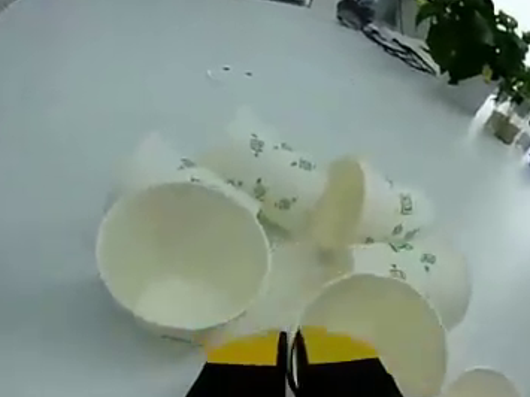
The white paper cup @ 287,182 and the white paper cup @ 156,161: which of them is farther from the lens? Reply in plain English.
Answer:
The white paper cup @ 287,182 is the farther one.
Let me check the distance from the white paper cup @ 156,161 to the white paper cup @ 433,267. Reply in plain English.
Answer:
I get 0.183 metres.
